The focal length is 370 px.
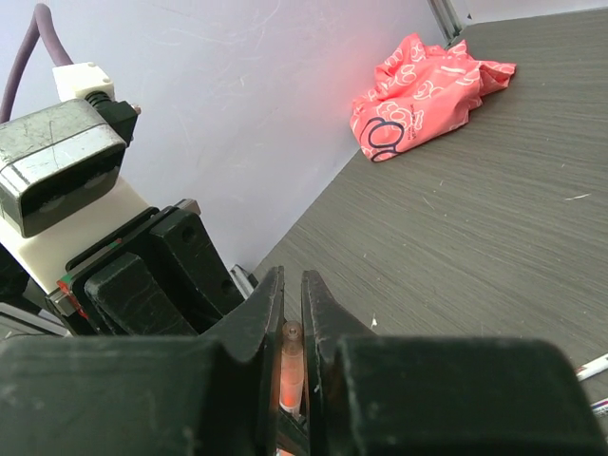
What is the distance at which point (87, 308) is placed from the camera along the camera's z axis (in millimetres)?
151

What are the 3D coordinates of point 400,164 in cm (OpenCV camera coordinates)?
(18.3, -12.2, 67.3)

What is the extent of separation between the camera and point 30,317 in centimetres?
64.8

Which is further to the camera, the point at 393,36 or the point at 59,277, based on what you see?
the point at 393,36

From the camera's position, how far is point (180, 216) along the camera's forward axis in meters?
0.174

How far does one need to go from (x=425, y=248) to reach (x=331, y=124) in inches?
15.32

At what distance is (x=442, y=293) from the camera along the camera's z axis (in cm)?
48.0

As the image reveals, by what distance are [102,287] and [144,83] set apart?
58.2 cm

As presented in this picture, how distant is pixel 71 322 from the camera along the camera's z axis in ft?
0.515

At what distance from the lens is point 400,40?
80.5 cm

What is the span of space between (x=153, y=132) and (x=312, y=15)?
0.370 metres

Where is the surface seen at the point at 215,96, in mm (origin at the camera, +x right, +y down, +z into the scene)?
(-153, -249, 682)

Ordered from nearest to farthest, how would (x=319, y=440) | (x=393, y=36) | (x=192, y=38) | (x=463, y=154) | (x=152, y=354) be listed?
1. (x=152, y=354)
2. (x=319, y=440)
3. (x=463, y=154)
4. (x=192, y=38)
5. (x=393, y=36)

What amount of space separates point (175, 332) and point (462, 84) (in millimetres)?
579

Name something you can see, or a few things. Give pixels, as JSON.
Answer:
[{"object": "orange cap", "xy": [290, 366]}]

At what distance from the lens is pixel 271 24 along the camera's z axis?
0.679 meters

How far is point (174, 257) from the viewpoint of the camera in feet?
0.549

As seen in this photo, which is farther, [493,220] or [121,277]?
[493,220]
